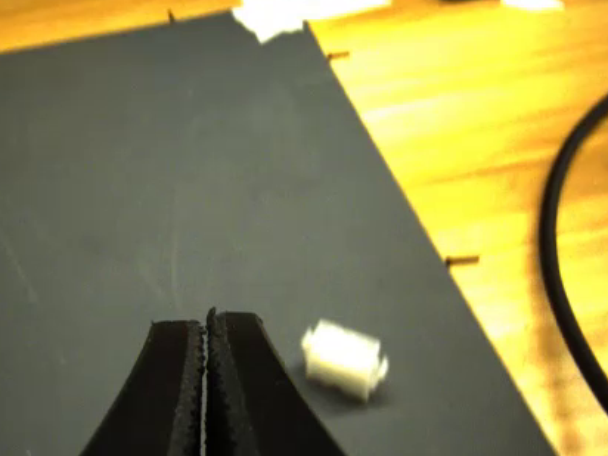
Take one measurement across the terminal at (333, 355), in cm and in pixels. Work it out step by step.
Physical size ≈ 2.9 cm
Edge pixels: (299, 342), (386, 376)
Apparent size = √((386 - 299)² + (376 - 342)²) = 93 px
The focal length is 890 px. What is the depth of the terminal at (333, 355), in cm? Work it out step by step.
Distance = focal length × physical size / apparent size = 890 × 2.9 / 93 = 27.8 cm
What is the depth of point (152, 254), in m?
0.327
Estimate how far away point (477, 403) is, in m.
0.272
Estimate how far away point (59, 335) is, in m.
0.308
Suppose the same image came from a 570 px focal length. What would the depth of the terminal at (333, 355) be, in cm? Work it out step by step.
Distance = focal length × physical size / apparent size = 570 × 2.9 / 93 = 17.8 cm
